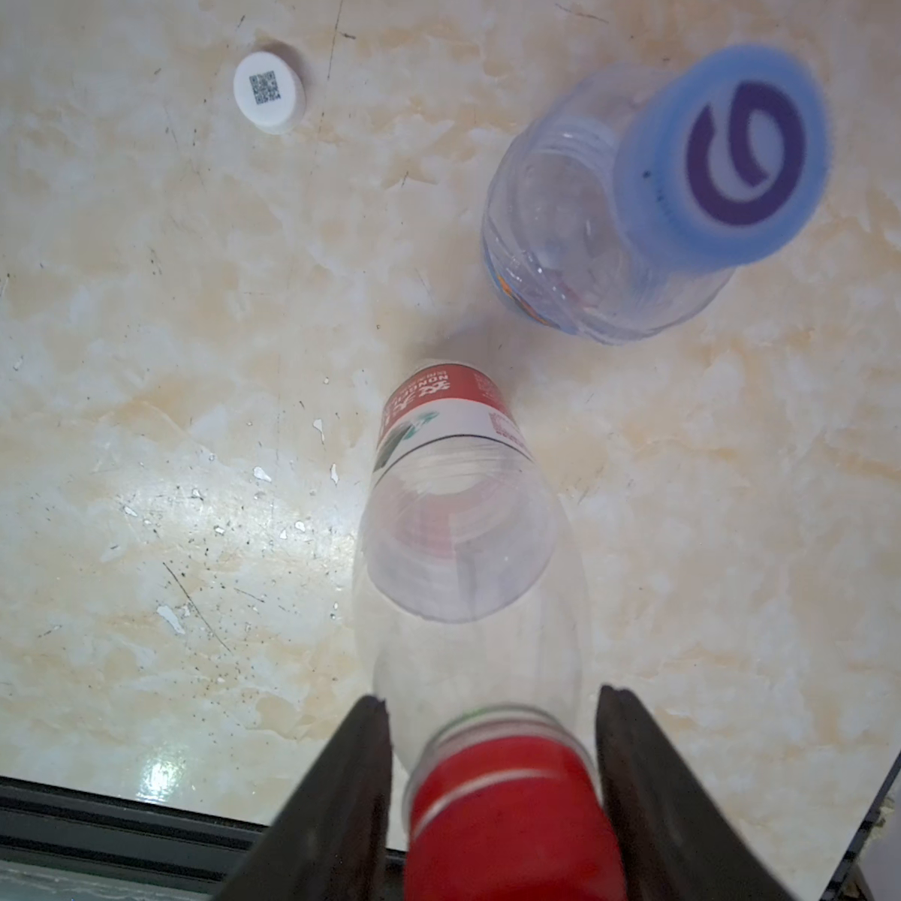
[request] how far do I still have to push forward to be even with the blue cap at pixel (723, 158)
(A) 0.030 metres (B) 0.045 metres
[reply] (A) 0.030 metres
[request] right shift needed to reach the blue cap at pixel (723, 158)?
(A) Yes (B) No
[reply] (A) Yes
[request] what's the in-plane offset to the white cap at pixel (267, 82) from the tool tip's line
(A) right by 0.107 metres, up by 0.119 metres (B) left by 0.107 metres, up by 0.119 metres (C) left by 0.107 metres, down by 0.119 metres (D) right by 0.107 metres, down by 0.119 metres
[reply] (B) left by 0.107 metres, up by 0.119 metres
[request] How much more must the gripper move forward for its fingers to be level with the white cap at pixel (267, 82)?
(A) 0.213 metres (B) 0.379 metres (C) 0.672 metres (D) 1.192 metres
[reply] (A) 0.213 metres
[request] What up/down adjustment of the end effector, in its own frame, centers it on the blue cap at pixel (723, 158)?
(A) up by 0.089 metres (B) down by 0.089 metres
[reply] (A) up by 0.089 metres
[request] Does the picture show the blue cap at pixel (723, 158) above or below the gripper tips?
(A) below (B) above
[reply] (B) above
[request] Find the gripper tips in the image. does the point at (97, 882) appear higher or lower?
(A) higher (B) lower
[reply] (B) lower
